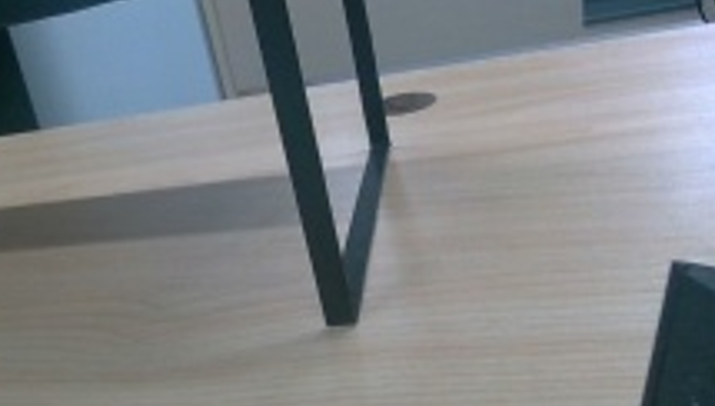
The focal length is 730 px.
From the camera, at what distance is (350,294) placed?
25.1cm

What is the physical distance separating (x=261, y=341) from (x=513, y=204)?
0.13 m

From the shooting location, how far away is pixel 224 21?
1.70m

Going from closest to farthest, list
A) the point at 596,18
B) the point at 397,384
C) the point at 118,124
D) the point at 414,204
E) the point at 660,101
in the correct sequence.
the point at 397,384, the point at 414,204, the point at 660,101, the point at 118,124, the point at 596,18

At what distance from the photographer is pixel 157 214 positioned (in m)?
0.40

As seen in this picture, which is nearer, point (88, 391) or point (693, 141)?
point (88, 391)

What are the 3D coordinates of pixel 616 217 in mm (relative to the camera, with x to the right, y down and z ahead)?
(98, 6, 300)

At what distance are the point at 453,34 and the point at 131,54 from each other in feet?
2.51

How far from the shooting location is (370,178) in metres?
0.38

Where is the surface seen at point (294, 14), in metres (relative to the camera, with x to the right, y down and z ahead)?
(-0.150, -0.429, 1.674)

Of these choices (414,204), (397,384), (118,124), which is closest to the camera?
(397,384)

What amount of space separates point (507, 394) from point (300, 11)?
5.091 feet

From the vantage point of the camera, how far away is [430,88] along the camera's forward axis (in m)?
0.52

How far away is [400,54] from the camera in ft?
5.56

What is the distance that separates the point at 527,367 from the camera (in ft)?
0.73

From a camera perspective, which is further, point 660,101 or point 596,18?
point 596,18

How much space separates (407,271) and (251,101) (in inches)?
13.43

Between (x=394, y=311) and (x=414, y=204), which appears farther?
(x=414, y=204)

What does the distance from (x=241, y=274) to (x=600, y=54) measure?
32.1cm

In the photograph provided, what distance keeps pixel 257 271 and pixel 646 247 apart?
0.484ft

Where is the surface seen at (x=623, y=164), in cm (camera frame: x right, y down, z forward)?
(11.6, -1.6, 34.7)

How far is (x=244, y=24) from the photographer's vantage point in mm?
1700

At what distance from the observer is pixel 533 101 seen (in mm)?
455
